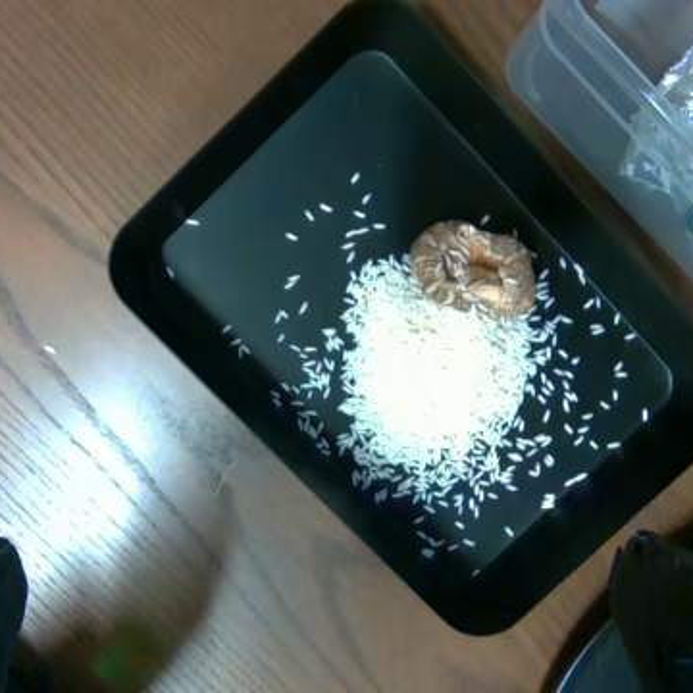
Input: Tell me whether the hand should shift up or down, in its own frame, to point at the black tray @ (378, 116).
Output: It's up in the gripper's frame.
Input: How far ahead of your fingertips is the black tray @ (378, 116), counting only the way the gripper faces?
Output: Something like 10.4 in.
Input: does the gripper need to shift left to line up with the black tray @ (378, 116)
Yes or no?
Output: No.
